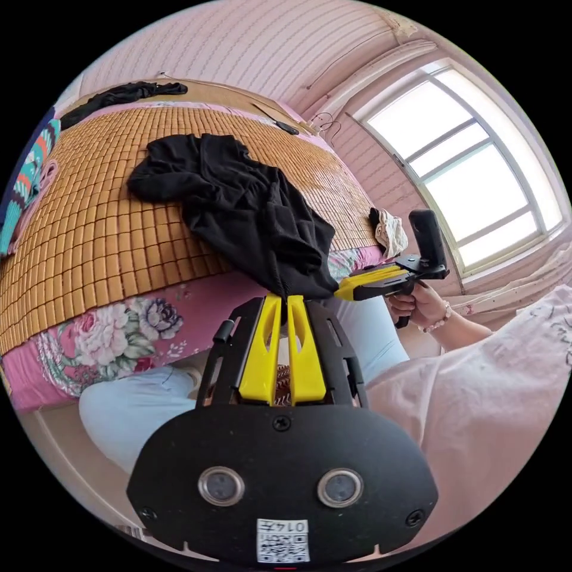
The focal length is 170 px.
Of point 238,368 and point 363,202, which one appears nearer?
point 238,368

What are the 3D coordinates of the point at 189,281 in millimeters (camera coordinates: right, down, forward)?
(-168, -17, 254)

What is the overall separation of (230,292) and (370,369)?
347 mm

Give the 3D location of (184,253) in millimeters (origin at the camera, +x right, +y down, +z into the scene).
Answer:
(-182, -67, 256)

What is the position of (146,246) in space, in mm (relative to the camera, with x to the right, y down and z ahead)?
(-242, -76, 218)

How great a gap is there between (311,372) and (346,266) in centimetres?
54.3

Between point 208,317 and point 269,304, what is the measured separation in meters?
0.20

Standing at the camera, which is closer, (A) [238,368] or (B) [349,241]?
(A) [238,368]

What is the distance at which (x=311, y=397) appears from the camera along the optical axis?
60 millimetres

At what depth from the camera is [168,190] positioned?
0.769 feet

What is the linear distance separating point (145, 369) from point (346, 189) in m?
1.18

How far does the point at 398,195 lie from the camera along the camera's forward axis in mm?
1431

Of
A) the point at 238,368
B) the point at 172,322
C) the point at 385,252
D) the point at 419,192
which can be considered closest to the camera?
the point at 238,368

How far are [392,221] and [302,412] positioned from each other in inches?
44.25

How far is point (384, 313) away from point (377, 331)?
7.8 centimetres

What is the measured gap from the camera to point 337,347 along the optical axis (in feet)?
0.26

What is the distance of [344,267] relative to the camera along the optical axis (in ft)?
1.81

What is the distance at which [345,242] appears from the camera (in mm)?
597

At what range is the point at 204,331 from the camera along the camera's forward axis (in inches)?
10.30

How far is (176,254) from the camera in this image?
248mm

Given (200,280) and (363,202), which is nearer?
(200,280)

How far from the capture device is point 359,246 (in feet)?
2.16

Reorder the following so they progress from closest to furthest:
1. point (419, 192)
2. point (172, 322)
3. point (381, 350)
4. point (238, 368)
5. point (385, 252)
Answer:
point (238, 368), point (172, 322), point (381, 350), point (385, 252), point (419, 192)
